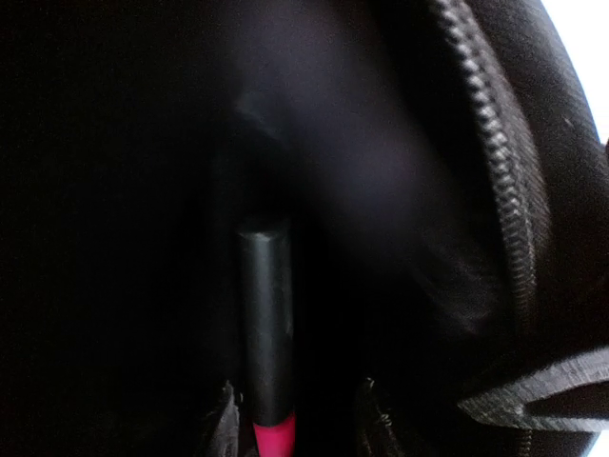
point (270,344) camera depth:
8.4 centimetres
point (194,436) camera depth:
6.2 centimetres
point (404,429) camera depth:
6.3 centimetres
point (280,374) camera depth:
8.7 centimetres
